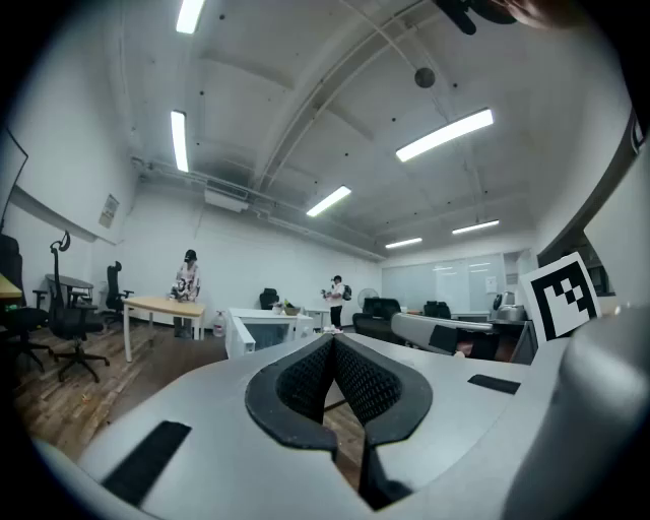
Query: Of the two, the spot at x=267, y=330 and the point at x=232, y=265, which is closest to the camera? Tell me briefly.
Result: The spot at x=267, y=330 is in front.
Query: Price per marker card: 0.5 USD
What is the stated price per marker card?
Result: The stated price per marker card is 0.5 USD.
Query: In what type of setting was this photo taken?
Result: An indoor office or workshop room
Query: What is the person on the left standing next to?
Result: A light wooden table
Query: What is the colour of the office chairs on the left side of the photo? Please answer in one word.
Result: Black
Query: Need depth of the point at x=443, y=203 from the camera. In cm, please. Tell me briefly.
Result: It's 385 centimeters away.
